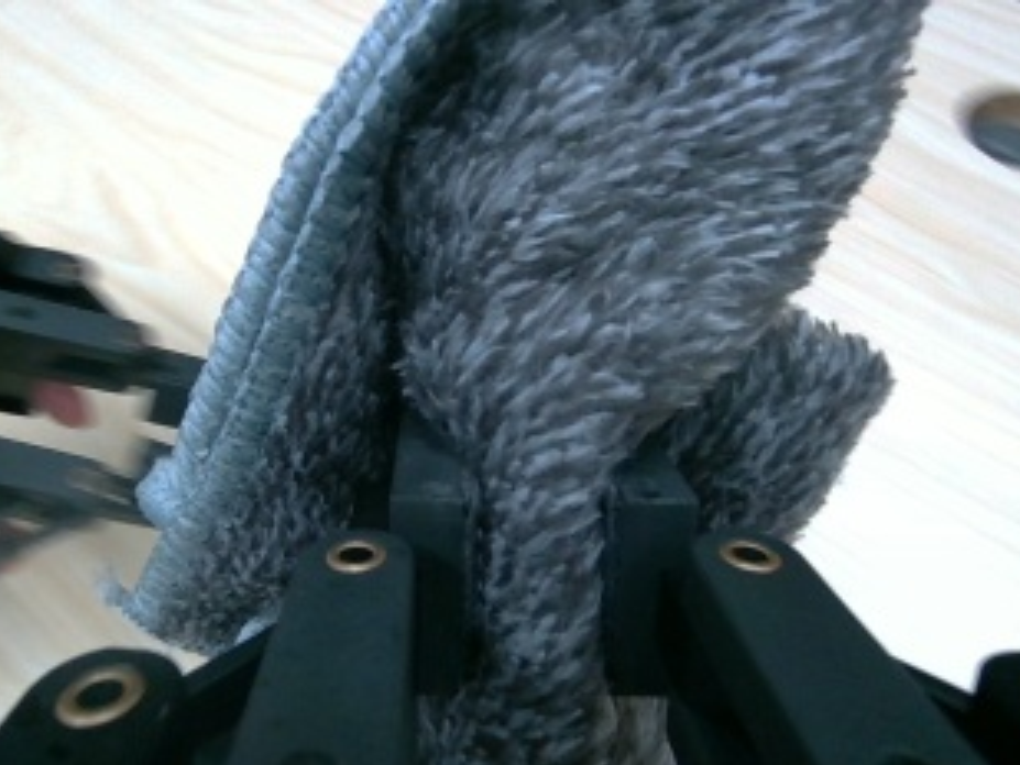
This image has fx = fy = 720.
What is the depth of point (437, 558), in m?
0.08
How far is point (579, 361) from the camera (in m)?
0.08
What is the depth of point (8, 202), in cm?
31.6
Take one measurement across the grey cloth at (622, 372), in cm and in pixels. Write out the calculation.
Physical span ≈ 7.6 cm
Edges: (264, 214), (840, 469)
Span in the image = √((840 − 264)² + (469 − 214)²) = 630 px
